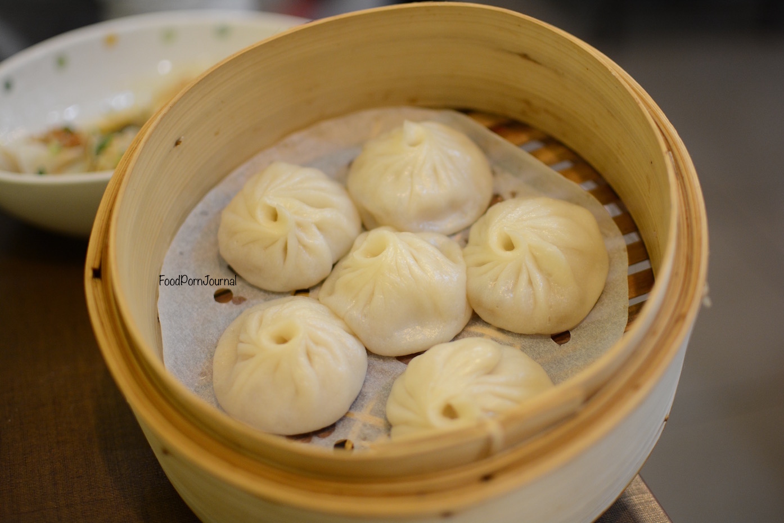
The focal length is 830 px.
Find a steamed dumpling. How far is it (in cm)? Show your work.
Location: (462, 385)
Endpoints: (386, 407), (539, 365)
Apparent size = √((539 − 386)² + (407 − 365)²) = 159 px
True size ≈ 5.0 cm
Depth = focal length × true size / apparent size = 830 × 5.0 / 159 = 26.1 cm
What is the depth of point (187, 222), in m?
0.324
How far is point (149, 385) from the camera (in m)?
0.240
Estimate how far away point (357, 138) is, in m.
0.357
